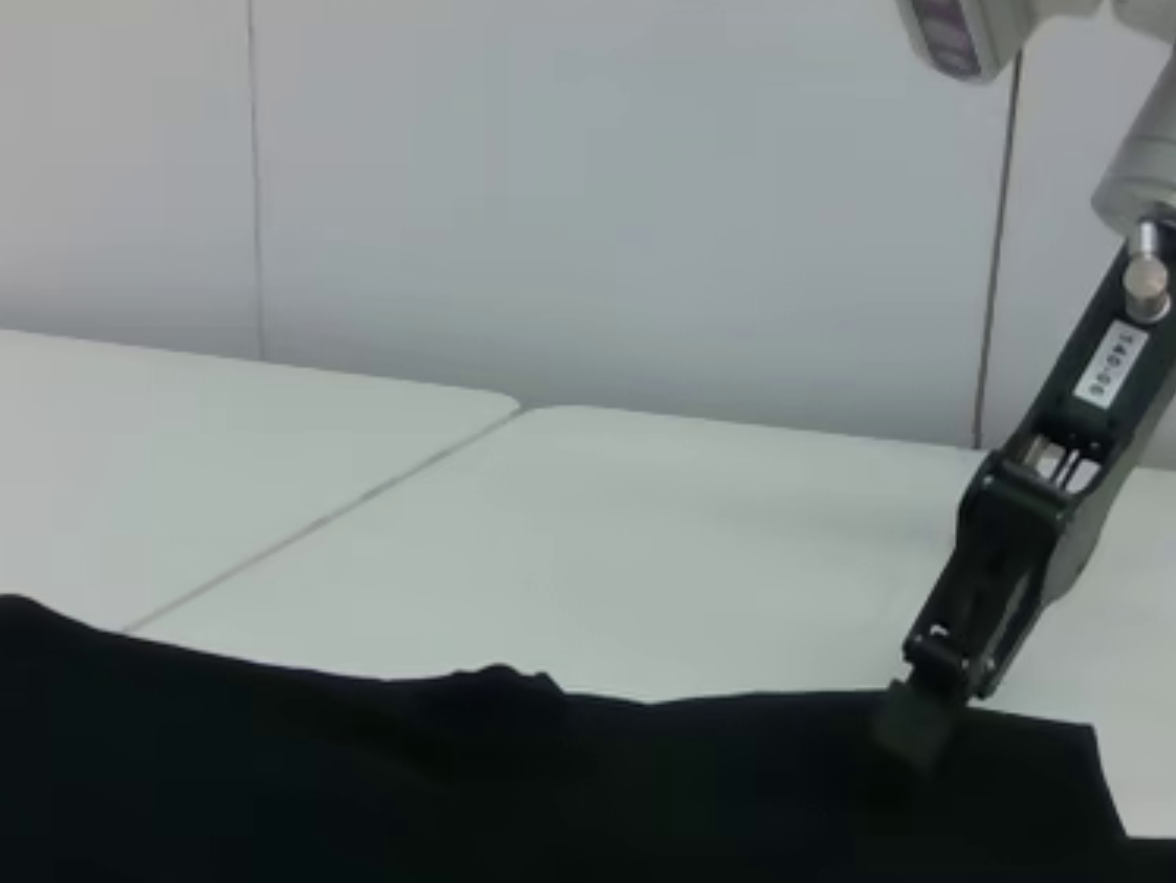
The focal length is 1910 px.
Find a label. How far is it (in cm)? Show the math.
Pixel: (1127, 340)
Endpoints: (1089, 404), (1133, 328)
Apparent size = √((1133 − 1089)² + (404 − 328)²) = 88 px
True size ≈ 2.1 cm
Distance = focal length × true size ÷ apparent size = 1910 × 2.1 ÷ 88 = 45.6 cm
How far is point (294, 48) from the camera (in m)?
0.927
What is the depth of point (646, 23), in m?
0.856
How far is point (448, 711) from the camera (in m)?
0.545
